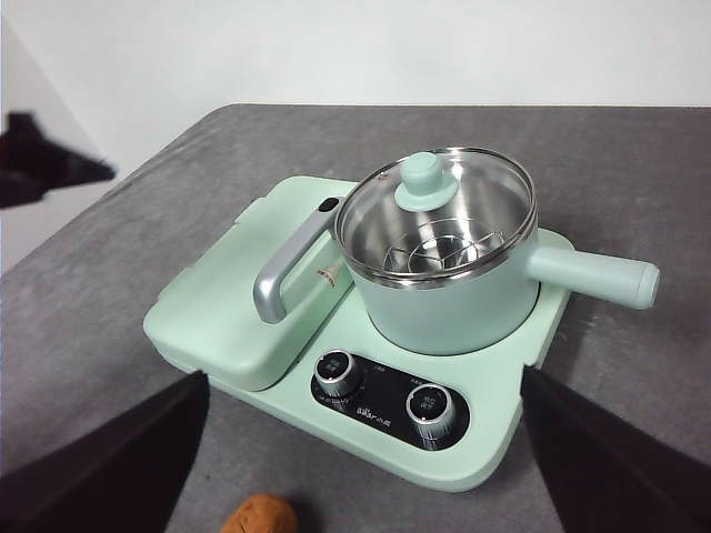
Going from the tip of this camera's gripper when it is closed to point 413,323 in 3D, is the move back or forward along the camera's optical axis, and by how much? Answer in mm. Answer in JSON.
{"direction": "forward", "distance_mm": 258}

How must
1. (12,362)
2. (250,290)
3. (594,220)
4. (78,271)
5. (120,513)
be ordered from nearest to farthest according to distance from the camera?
(120,513)
(250,290)
(594,220)
(12,362)
(78,271)

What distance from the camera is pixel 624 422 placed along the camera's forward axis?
3.60 inches

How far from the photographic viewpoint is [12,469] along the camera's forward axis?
1.666ft

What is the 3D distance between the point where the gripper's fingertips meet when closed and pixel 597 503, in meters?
0.05

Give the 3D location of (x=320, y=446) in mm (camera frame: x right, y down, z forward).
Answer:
(-38, 157, 433)

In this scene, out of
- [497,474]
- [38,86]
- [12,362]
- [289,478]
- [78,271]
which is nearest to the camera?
[497,474]

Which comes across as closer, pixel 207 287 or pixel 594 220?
pixel 207 287

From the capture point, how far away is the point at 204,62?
3.424ft

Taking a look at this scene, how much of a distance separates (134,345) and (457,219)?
0.42 m

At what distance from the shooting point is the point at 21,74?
132.2 cm

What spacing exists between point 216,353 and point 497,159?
287 millimetres

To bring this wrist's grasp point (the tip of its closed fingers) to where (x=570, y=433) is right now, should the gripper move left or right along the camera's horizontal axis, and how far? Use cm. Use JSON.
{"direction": "right", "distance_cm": 3.8}

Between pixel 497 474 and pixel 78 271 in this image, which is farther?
pixel 78 271

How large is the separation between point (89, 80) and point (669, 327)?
4.717 ft

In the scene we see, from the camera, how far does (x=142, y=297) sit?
0.66 m

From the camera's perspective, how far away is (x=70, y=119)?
144.5 cm

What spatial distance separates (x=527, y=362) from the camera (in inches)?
14.79

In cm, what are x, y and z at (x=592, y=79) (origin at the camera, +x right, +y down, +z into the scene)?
(30.9, -25.1, 68.2)

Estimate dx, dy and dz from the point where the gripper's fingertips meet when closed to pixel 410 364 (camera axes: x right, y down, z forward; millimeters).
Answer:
(36, 51, 280)

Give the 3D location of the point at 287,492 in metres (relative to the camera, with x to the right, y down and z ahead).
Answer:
(-0.063, 0.187, 0.412)

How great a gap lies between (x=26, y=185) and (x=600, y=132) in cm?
62.6

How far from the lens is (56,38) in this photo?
4.147 feet

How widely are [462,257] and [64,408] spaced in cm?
46.3

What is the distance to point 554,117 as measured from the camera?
0.70m

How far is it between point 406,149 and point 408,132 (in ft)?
0.17

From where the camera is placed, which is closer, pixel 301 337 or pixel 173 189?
pixel 301 337
